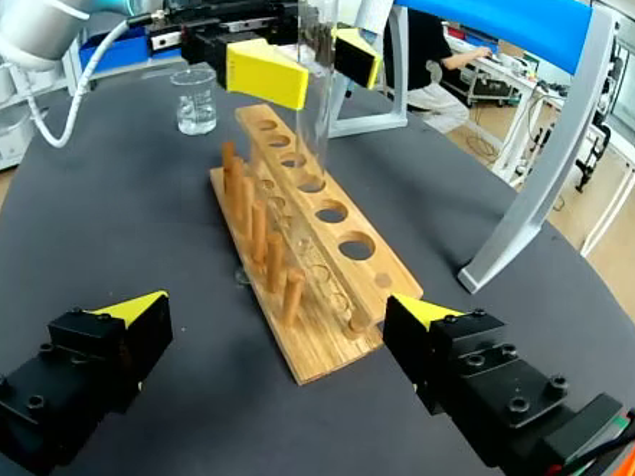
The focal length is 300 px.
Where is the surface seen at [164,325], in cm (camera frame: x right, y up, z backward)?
(-5.3, -3.3, -9.6)

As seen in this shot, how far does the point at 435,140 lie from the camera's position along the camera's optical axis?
45.8cm

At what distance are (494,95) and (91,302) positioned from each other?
3.878 metres

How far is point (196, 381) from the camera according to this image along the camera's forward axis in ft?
0.605

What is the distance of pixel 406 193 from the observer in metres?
0.351

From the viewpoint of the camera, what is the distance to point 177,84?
0.329 m

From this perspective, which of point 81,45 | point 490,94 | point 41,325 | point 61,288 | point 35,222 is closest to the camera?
point 41,325

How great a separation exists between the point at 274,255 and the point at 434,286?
0.156m

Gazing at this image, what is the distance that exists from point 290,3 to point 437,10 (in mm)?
176

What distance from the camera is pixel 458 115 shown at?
1.674 meters

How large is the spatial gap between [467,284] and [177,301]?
25.5cm

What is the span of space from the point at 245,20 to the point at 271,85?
0.074 metres

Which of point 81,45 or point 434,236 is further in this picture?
point 81,45

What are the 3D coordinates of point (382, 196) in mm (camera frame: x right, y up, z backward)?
(75, 46, -343)

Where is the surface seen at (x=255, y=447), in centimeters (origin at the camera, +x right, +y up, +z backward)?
(-3.4, -13.9, -16.0)

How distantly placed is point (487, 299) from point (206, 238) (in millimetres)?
275

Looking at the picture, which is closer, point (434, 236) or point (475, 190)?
point (434, 236)

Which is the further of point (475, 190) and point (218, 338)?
point (475, 190)

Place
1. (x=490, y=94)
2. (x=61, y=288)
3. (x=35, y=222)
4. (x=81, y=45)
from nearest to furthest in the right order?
(x=61, y=288) → (x=35, y=222) → (x=81, y=45) → (x=490, y=94)

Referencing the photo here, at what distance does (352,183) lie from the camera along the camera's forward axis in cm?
35.2

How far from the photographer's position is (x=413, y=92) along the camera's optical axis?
1.551 meters

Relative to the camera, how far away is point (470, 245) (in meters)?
0.304

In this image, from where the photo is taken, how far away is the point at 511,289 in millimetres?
267
